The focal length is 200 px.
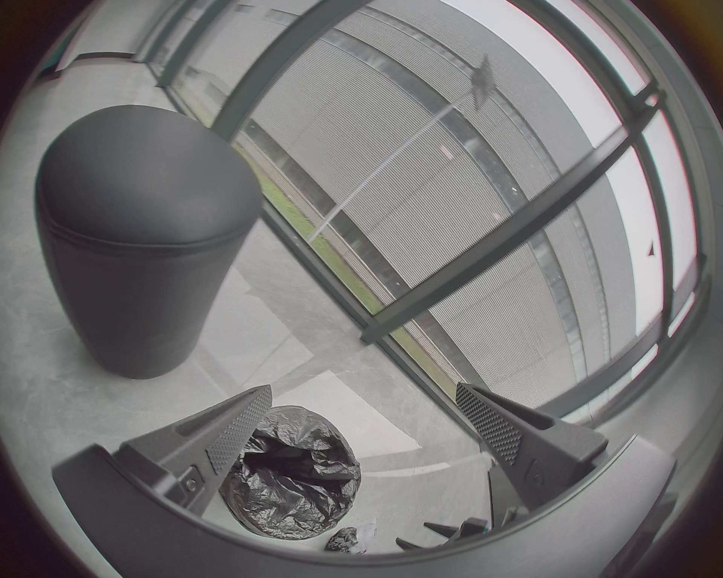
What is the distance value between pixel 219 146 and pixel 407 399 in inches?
46.80

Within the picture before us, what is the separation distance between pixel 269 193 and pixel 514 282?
4.492ft

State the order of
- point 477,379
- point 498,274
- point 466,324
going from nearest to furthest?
point 498,274 → point 466,324 → point 477,379

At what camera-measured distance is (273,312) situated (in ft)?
2.25

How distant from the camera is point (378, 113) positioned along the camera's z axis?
681 millimetres

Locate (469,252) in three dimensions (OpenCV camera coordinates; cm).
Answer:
(48.3, -16.6, 79.6)

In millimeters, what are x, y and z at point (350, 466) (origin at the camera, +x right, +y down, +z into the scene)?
(-22, 333, 288)

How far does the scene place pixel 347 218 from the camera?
92.5 centimetres

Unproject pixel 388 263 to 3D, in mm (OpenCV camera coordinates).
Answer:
(131, -132, 967)

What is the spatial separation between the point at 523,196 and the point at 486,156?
0.803ft

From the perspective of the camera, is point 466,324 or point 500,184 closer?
point 500,184

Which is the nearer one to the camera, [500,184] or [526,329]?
[500,184]

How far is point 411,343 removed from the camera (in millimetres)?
1102

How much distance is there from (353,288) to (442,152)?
0.80 meters

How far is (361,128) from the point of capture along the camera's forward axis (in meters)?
0.73

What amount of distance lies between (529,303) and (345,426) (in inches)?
40.08

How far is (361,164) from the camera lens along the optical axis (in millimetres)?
801

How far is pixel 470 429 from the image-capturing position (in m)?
1.18

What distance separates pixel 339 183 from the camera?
2.833ft

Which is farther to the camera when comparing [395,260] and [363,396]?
[395,260]

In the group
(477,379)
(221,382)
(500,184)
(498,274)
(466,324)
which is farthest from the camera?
(477,379)

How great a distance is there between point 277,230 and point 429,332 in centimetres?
99.7

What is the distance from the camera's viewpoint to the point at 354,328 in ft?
3.28
